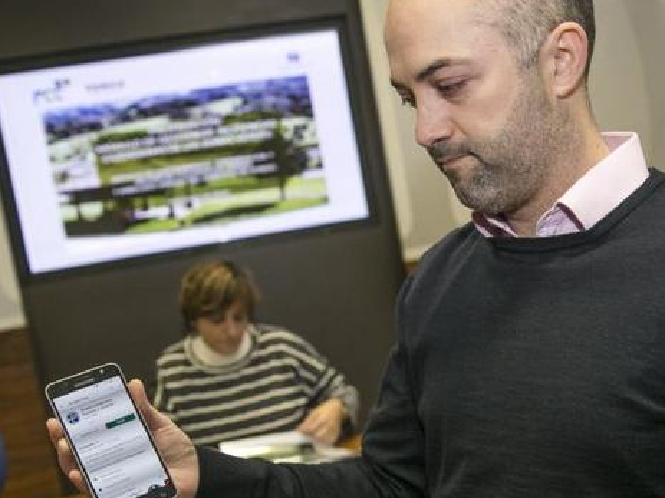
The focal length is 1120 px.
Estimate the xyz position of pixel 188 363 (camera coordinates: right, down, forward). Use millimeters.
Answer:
(-454, 365, 3584)

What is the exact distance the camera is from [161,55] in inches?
193

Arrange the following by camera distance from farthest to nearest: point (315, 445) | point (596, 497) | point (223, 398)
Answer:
1. point (223, 398)
2. point (315, 445)
3. point (596, 497)

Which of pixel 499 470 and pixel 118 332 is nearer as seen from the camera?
pixel 499 470

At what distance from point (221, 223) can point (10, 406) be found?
3.84ft

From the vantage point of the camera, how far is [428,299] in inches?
53.1

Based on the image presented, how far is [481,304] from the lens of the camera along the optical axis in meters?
1.25

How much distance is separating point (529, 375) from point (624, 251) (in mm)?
161

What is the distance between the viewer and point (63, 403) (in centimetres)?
145

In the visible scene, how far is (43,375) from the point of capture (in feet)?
16.0

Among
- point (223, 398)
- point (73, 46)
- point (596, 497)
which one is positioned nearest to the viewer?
point (596, 497)

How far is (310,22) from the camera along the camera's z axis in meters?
5.03

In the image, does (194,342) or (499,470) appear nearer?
(499,470)

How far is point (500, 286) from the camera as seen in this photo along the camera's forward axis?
124 cm

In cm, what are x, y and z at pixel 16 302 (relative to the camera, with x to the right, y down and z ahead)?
(-130, 22, 471)

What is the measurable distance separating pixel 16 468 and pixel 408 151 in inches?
84.6

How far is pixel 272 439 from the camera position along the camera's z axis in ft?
9.04

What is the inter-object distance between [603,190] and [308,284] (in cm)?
390

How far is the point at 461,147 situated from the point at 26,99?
3.91 m

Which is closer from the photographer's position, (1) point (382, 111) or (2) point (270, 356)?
(2) point (270, 356)

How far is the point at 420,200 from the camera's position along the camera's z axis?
502cm

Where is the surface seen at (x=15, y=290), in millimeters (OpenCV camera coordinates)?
(-1309, 173, 4711)

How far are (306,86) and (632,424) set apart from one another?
4.05 meters
